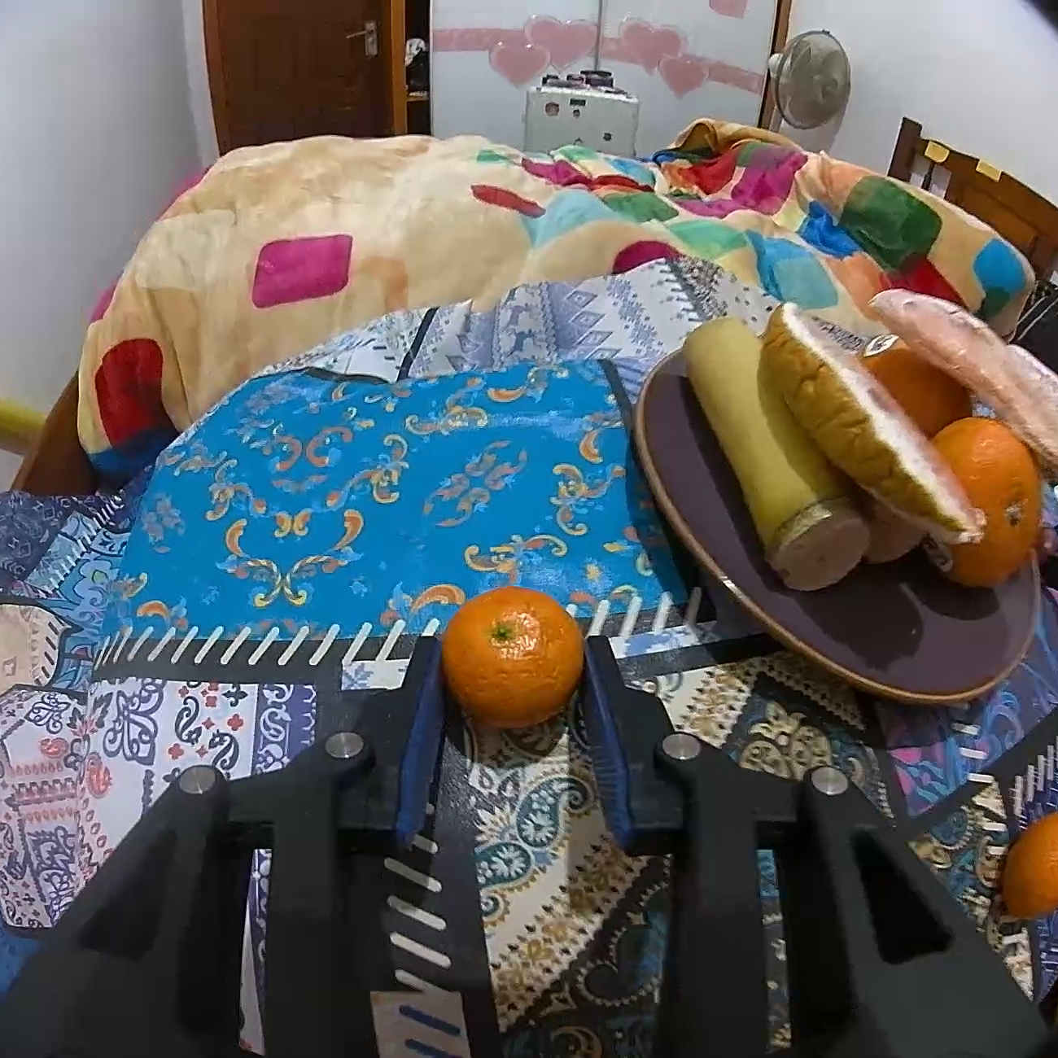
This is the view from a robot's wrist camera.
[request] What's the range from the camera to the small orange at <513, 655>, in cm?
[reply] Close to 10.1 centimeters.
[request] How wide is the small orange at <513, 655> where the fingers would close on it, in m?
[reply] About 0.031 meters, judging by the image.
